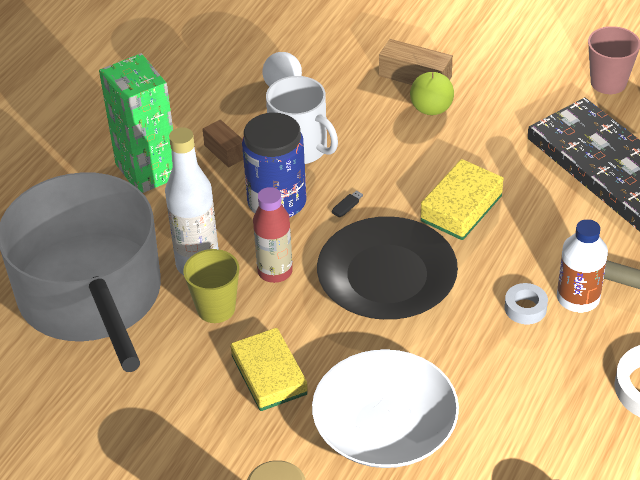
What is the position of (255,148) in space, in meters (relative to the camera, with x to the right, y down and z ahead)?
(-0.086, -0.122, 1.964)

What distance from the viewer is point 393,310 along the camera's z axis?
191.8 cm

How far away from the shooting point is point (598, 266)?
1864mm

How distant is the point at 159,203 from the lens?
6.842 ft

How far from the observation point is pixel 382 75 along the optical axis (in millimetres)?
2260

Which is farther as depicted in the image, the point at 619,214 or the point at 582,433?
the point at 619,214

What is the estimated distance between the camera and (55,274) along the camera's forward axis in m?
1.991

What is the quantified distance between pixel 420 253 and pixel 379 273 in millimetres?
66

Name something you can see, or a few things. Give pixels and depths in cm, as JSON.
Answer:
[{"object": "bottle", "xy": [272, 237], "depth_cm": 191.1}]

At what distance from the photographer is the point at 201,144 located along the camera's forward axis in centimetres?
216.9

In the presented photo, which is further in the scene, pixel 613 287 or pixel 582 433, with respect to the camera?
pixel 613 287

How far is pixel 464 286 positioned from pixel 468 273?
0.95 inches

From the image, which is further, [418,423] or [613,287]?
[613,287]

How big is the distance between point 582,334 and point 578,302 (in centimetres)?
4.3

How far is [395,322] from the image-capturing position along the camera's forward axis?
75.57 inches

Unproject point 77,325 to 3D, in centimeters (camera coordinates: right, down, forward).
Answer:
(-31.0, 10.9, 188.9)

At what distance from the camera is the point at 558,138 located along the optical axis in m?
2.118

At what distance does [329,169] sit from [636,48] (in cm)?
49.5
